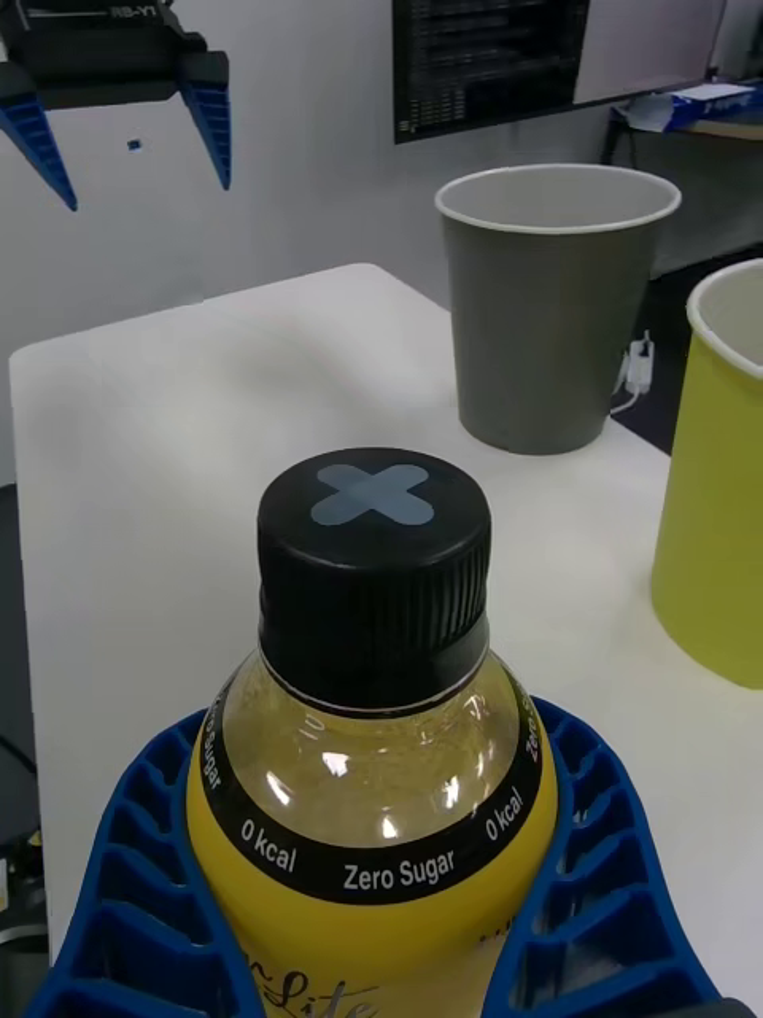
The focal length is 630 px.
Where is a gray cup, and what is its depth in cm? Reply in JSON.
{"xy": [555, 303], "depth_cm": 51.3}
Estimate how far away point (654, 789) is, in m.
0.37
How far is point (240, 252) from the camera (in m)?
1.83
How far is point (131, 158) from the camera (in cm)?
156.2
